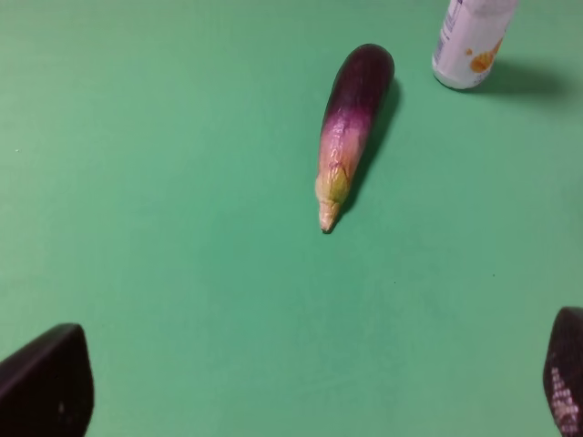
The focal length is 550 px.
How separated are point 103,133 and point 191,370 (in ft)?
0.686

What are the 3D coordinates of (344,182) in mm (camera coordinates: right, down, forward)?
(34, -28, 385)

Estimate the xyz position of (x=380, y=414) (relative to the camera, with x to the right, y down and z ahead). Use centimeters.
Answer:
(4.7, 10.8, 31.2)

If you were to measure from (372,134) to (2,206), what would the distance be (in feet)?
0.905

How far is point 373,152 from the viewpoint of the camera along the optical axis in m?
0.431

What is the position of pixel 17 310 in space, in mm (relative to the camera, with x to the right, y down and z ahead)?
(-169, 54, 339)

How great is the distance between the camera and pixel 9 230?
14.72 inches

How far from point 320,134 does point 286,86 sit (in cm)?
6.1

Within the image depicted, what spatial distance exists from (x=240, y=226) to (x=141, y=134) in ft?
0.387

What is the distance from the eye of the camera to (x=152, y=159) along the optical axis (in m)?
0.418

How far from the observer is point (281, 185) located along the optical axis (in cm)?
40.8

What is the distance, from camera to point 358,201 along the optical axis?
402 millimetres

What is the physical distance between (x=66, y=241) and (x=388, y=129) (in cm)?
25.5

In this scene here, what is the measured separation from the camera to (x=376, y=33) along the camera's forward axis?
0.518 m

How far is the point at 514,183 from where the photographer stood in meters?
0.419

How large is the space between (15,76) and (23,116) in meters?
0.049

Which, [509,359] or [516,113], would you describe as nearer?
[509,359]

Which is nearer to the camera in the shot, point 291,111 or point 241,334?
point 241,334

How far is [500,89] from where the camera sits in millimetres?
479

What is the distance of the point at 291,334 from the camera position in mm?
338
